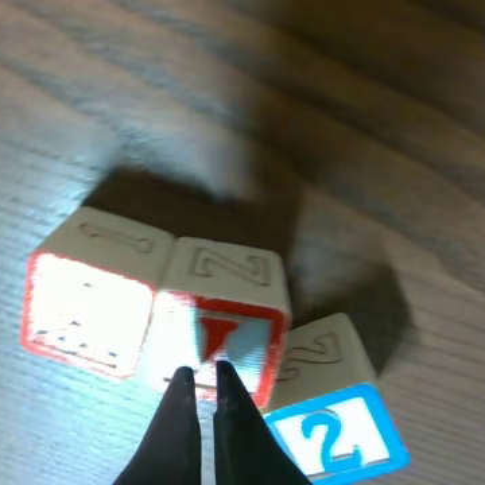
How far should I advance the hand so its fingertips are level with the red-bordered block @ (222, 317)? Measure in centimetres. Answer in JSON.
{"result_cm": 1.2}
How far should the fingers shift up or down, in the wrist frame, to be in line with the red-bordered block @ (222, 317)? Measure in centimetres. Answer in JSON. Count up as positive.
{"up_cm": 1.4}
